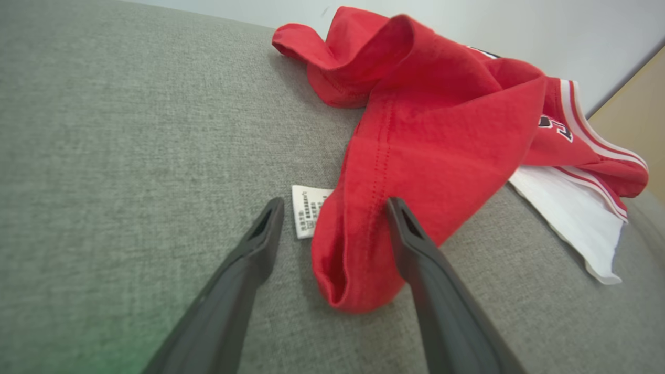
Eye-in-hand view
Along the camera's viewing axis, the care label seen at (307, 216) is 9.9 centimetres out.
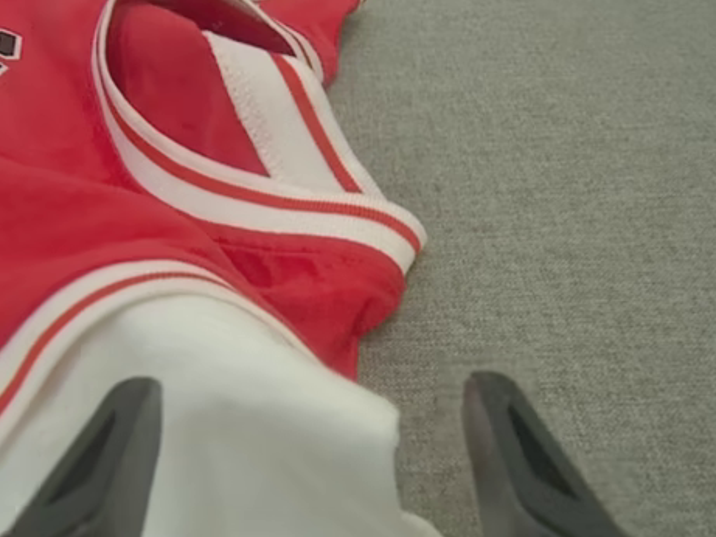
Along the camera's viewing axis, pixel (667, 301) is 18.5 centimetres out.
